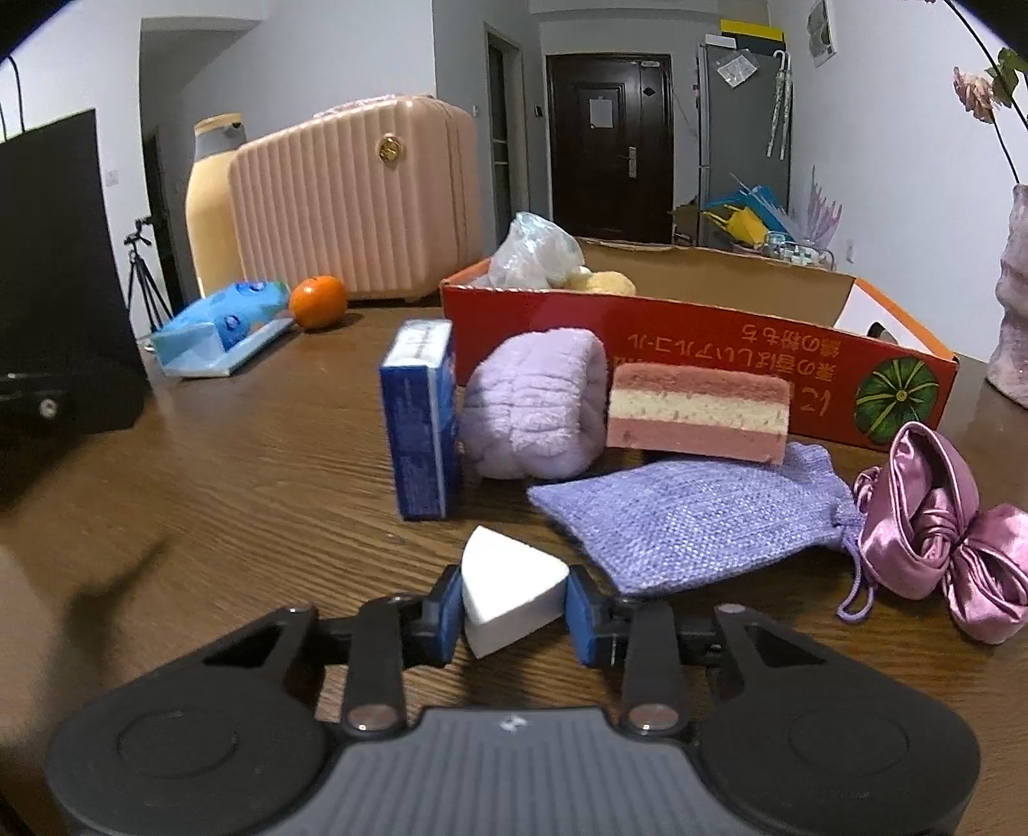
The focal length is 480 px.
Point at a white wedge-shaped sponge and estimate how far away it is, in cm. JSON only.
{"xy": [511, 589], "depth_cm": 12.8}
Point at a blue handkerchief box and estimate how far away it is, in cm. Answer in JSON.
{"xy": [421, 422], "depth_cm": 18.0}
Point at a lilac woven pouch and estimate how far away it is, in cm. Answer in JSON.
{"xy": [694, 518], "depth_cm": 14.2}
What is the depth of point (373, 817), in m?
0.038
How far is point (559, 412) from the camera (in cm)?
19.5
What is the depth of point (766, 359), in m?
0.232
